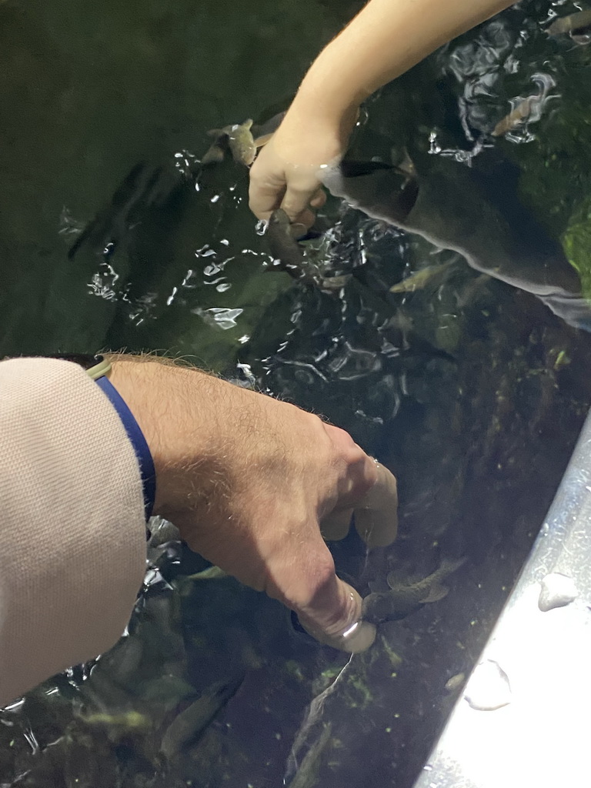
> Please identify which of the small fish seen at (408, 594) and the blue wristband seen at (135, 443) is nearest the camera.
blue wristband
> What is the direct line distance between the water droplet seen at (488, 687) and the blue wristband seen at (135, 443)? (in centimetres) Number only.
24
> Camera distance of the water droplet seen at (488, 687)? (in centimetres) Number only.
47
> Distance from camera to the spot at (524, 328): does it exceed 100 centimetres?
no
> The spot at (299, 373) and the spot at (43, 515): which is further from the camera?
spot at (299, 373)
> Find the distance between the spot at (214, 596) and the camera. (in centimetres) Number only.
48
